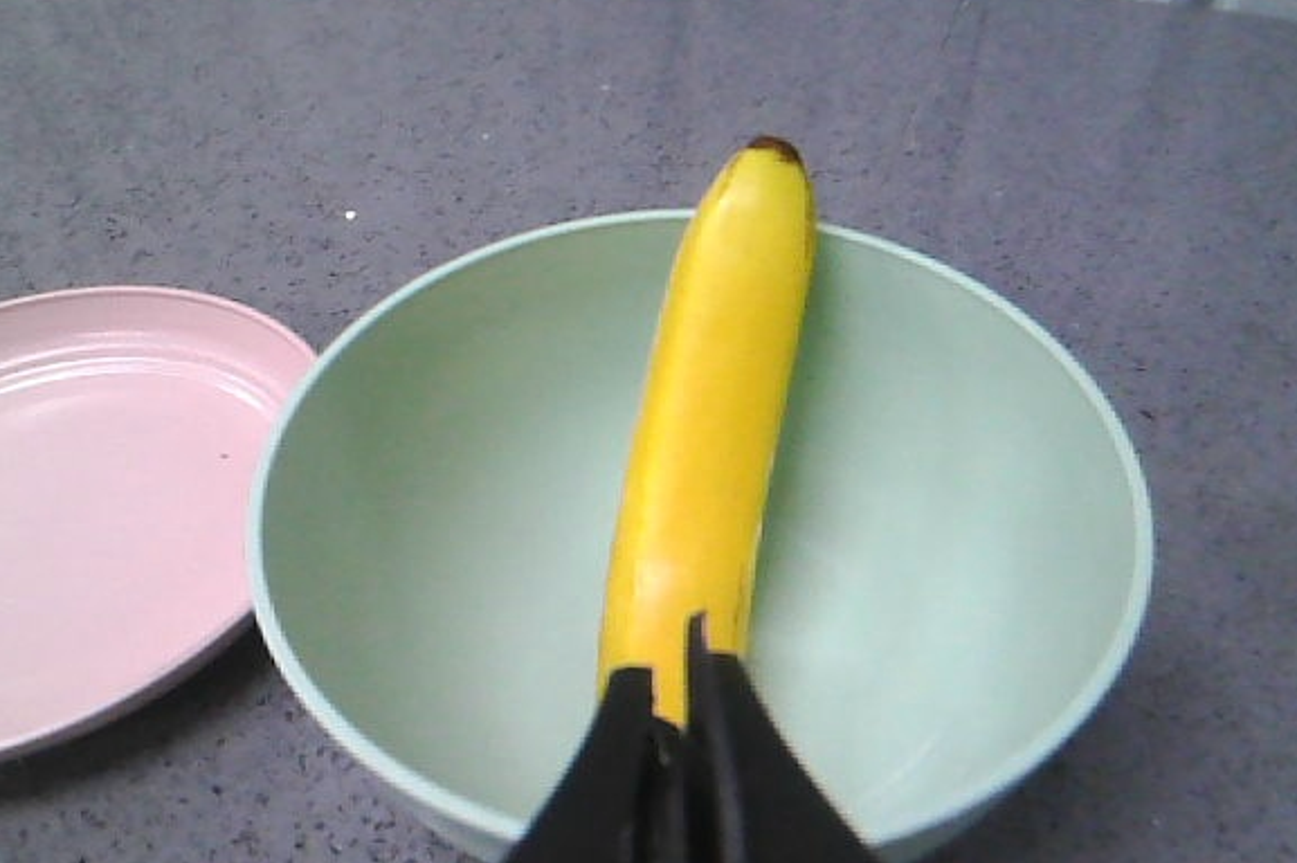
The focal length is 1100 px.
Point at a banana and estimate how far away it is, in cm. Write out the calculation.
Location: (727, 333)
Endpoints: (639, 416), (777, 440)
Apparent size = sqrt((777 - 639)^2 + (440 - 416)^2) = 140 px
Real size ≈ 3.7 cm
Depth = focal length * real size / apparent size = 1100 * 3.7 / 140 = 29.1 cm
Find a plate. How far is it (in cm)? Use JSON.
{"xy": [113, 412], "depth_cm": 39.7}
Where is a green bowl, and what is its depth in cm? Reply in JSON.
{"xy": [958, 547], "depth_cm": 30.6}
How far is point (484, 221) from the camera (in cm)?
48.7
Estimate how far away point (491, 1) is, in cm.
63.5
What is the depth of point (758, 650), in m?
0.319
